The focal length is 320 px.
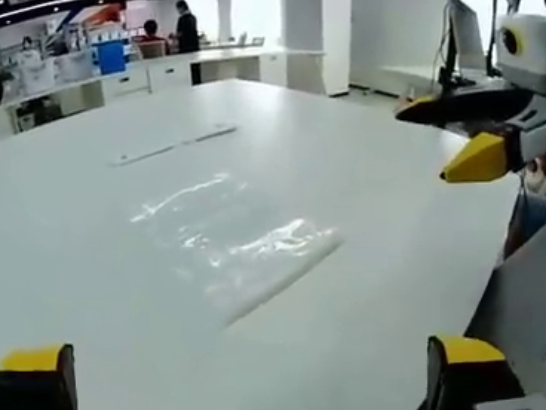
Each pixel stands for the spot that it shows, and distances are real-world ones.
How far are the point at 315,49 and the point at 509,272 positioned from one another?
15.068ft

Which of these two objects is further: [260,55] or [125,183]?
[260,55]

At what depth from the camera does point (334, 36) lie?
4.159 metres

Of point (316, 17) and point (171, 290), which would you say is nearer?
point (171, 290)

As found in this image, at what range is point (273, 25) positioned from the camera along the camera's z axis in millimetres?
5091

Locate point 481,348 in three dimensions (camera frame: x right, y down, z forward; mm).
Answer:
(71, 48, 80)

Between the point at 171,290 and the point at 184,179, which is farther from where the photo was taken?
the point at 184,179

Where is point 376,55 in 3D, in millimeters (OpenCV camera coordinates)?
(1748, -2435, 4572)

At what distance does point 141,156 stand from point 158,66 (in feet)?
7.067

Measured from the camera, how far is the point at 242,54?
10.413 ft

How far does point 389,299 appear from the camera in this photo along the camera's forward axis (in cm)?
27.4

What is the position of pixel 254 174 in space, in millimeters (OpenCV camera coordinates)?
(-29, -48, 494)

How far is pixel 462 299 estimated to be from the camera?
10.45 inches

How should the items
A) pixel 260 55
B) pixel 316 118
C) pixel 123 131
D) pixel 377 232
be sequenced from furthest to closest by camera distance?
1. pixel 260 55
2. pixel 316 118
3. pixel 123 131
4. pixel 377 232

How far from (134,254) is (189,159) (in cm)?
26.5

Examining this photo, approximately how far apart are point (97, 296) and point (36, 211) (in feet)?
0.806

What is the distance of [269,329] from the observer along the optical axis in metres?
0.247

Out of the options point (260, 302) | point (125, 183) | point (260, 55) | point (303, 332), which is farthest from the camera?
point (260, 55)

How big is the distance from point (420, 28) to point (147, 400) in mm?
5229

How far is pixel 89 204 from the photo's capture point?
1.349ft

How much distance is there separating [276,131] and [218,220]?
0.355 metres

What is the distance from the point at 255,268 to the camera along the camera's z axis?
312 mm

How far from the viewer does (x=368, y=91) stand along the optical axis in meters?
4.916
